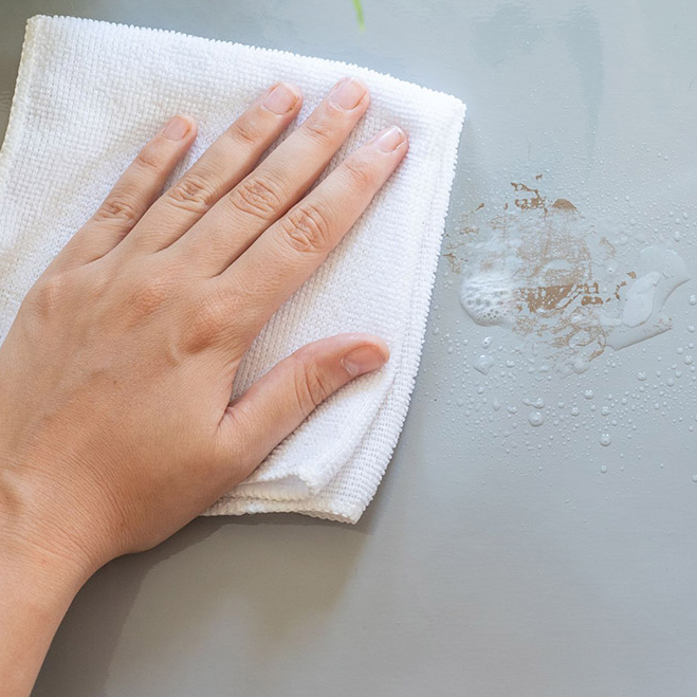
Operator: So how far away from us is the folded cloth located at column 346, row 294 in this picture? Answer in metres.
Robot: About 0.364 m
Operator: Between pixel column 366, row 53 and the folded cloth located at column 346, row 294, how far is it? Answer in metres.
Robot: About 0.085 m
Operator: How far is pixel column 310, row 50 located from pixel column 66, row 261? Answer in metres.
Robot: About 0.106 m
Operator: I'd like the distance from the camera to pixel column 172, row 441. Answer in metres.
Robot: About 0.345 m
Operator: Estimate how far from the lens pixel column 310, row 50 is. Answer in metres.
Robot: About 0.383 m
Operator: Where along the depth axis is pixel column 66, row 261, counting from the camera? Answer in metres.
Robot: About 0.359 m
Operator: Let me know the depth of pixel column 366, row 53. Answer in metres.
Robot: About 0.384 m
